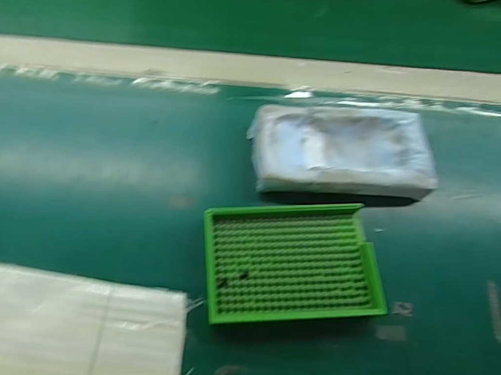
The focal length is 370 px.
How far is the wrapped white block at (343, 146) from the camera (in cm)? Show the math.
Endpoints: (251, 148), (434, 157)
True size ≈ 17.6 cm
Apparent size = √((434 − 251)² + (157 − 148)²) = 183 px
Distance = focal length × true size ÷ apparent size = 370 × 17.6 ÷ 183 = 35.6 cm
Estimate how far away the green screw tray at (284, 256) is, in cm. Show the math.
Endpoints: (205, 269), (376, 261)
True size ≈ 14.6 cm
Apparent size = √((376 − 205)² + (269 − 261)²) = 171 px
Distance = focal length × true size ÷ apparent size = 370 × 14.6 ÷ 171 = 31.6 cm
